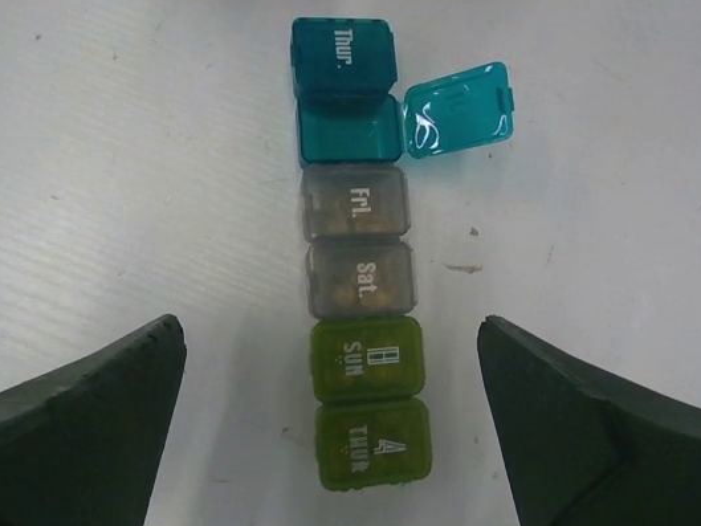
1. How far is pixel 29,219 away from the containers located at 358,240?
4.8 inches
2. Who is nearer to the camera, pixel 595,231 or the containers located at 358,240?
The containers located at 358,240
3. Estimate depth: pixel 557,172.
9.2 inches
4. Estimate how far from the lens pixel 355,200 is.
7.5 inches
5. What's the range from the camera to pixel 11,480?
2.7 inches
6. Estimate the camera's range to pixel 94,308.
7.4 inches
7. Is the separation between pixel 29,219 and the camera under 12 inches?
Yes
